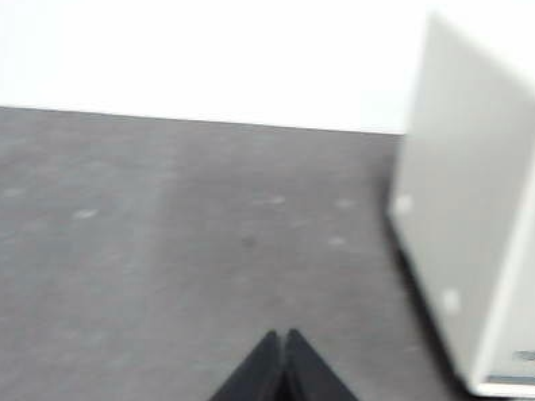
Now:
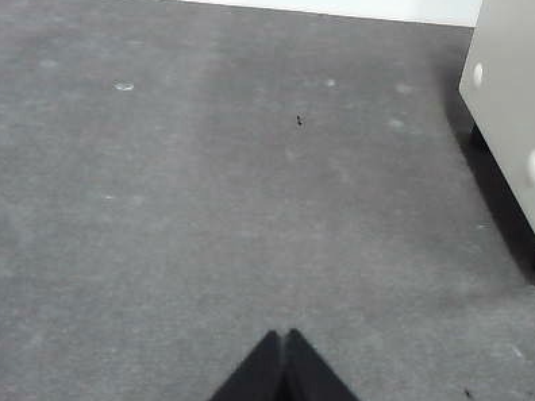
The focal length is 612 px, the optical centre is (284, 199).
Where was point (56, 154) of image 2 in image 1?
[21, 291]
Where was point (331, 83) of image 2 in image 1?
[277, 200]
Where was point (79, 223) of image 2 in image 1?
[44, 365]
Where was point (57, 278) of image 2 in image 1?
out of view
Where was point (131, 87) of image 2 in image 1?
[91, 213]
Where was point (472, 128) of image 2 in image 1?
[403, 249]
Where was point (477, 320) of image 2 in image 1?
out of view
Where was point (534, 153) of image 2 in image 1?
[452, 292]
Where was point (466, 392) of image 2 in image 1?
out of view
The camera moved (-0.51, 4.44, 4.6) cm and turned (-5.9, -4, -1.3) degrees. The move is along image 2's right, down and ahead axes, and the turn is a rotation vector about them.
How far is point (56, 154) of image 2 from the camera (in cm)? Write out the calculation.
Match in image 1: (21, 291)
Lens distortion: small
Without the rotation = (21, 291) rotated by (5.9, 4, 1.3) degrees = (71, 220)
Shift in y = 220 - 154 = 66 px
Pixels from centre = 220 - 199 = 21 px
Depth = (focal length * move down - pixels from centre * move ahead) / shift = (612 * 4.44 - 21 * 4.6) / 66 = (2717.28 - 96.6) / 66 = 2620.68 / 66 = 39.7 cm
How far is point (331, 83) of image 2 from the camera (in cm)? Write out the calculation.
Match in image 1: (277, 200)
Lens distortion: small
Without the rotation = (277, 200) rotated by (5.9, 4, 1.3) degrees = (321, 137)
Shift in y = 137 - 83 = 54 px
Pixels from centre = 137 - 199 = -62 px
Depth = (focal length * move down - pixels from centre * move ahead) / shift = (612 * 4.44 - (-62) * 4.6) / 54 = (2717.28 - (-285.2)) / 54 = 3002.48 / 54 = 55.6 cm
